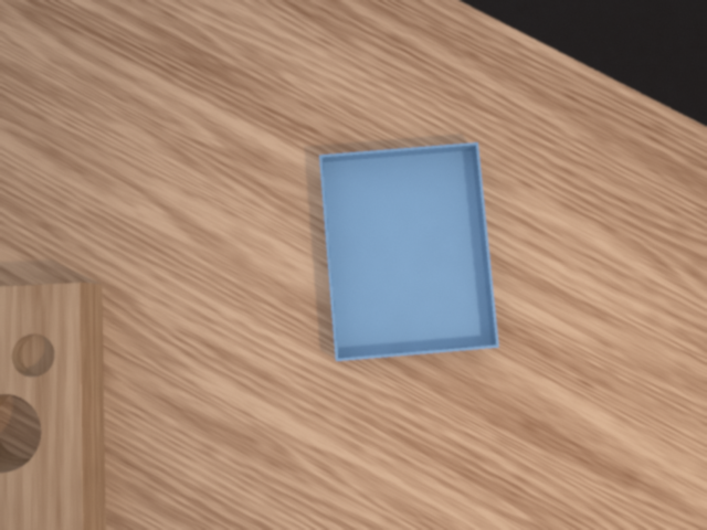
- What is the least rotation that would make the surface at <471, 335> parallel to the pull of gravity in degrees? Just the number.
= 90
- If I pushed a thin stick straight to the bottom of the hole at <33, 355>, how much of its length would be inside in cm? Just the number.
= 1.1
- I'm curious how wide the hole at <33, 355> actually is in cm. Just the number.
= 2.7
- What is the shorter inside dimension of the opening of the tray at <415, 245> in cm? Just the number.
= 10.5
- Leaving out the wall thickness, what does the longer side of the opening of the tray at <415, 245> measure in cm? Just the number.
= 13.5
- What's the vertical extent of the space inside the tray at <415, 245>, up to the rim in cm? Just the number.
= 1.3
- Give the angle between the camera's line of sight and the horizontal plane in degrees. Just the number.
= 86
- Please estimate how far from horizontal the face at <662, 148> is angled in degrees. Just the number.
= 0
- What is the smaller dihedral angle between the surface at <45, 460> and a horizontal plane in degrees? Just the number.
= 0
